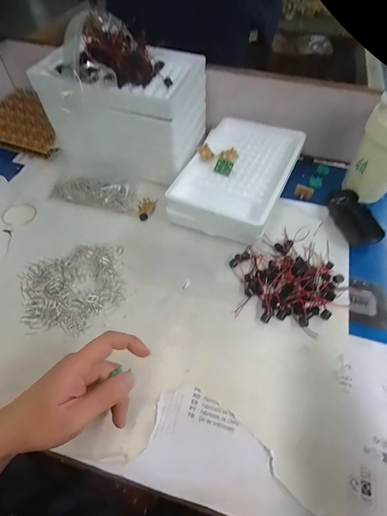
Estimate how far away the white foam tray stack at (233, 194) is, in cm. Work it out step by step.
Opposite edges: (256, 122), (205, 233)
Physical size ≈ 21.0 cm
Size in pixels = √((256 − 205)² + (233 − 122)²) = 122 px
Focal length ≈ 290 px
Depth = focal length × physical size ÷ size in pixels = 290 × 21.0 ÷ 122 = 49.9 cm
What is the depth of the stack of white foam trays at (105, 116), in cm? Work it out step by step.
Opposite edges: (27, 75), (205, 75)
Physical size ≈ 30.9 cm
Size in pixels = 205 − 27 = 178 px
Depth = focal length × physical size ÷ size in pixels = 290 × 30.9 ÷ 178 = 50.3 cm
